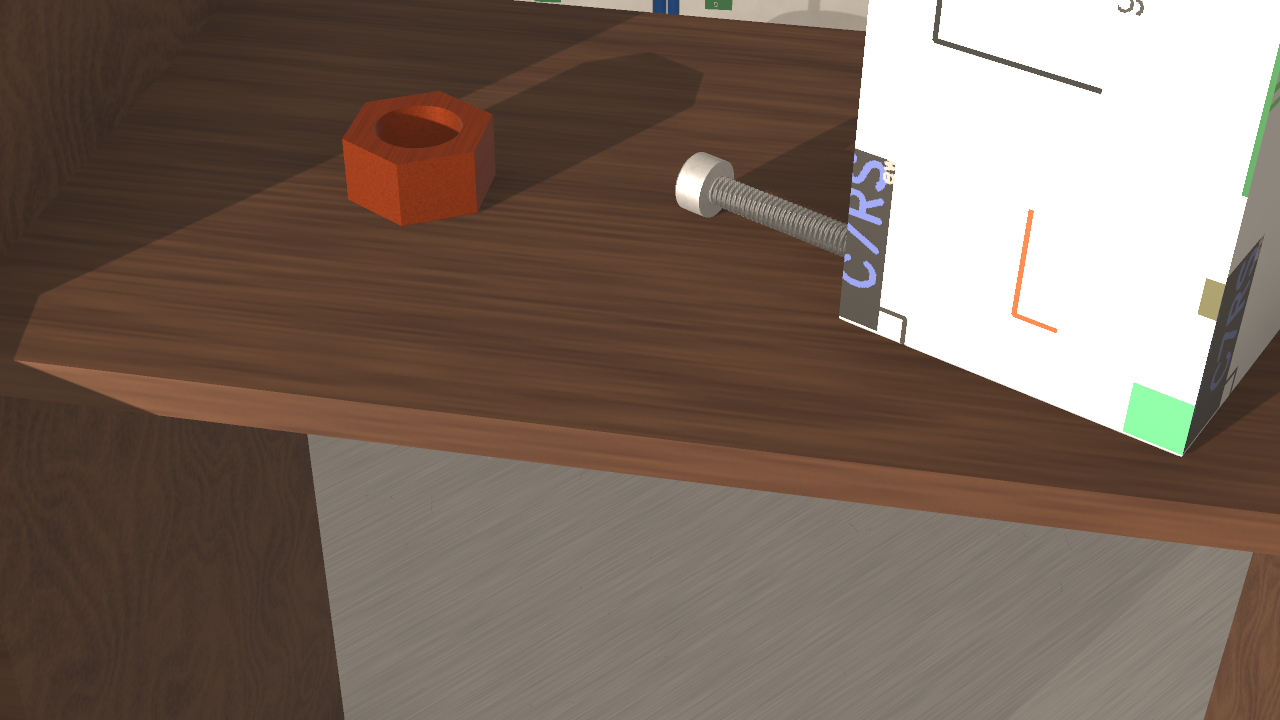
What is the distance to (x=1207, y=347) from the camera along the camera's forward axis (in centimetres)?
26.5

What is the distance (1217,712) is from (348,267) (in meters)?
0.298

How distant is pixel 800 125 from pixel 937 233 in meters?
0.086

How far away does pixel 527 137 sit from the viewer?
1.179 ft

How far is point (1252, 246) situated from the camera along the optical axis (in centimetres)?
26.3

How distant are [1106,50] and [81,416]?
22.0 centimetres

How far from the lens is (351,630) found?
0.626 m

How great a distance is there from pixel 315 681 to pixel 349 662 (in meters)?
0.073

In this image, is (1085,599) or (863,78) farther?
(1085,599)

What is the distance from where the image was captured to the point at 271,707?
502mm

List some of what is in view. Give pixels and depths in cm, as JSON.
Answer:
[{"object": "nut", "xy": [419, 172], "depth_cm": 32.5}]

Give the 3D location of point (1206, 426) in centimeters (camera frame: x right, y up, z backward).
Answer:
(9.2, -1.1, -28.5)

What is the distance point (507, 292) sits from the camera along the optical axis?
0.314 metres

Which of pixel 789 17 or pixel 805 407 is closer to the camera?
pixel 805 407

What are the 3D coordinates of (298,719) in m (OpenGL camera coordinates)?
(-0.103, -0.109, -0.528)

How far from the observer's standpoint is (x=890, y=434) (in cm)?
28.2

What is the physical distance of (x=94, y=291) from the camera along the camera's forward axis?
31.3 centimetres

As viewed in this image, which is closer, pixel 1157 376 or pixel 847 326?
pixel 1157 376
